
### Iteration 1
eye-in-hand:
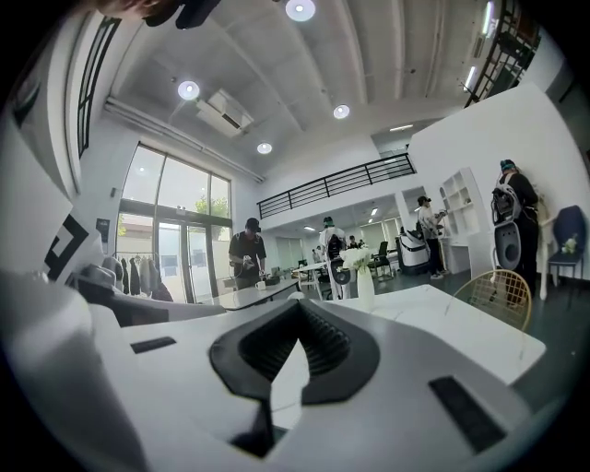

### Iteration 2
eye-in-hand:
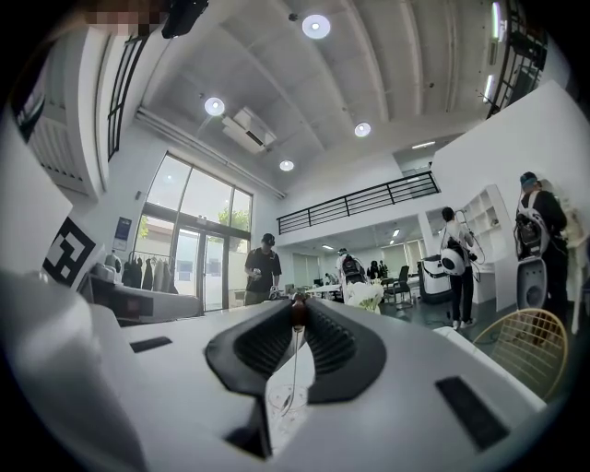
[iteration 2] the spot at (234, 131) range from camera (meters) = 3.36
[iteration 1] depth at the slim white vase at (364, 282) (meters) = 0.57
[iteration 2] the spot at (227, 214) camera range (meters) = 4.47
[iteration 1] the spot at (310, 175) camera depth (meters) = 5.02
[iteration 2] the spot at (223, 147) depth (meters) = 3.95
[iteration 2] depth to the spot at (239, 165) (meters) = 4.36
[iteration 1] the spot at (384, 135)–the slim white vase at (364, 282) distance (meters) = 6.01
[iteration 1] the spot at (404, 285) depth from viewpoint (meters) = 2.37
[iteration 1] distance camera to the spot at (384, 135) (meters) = 4.08
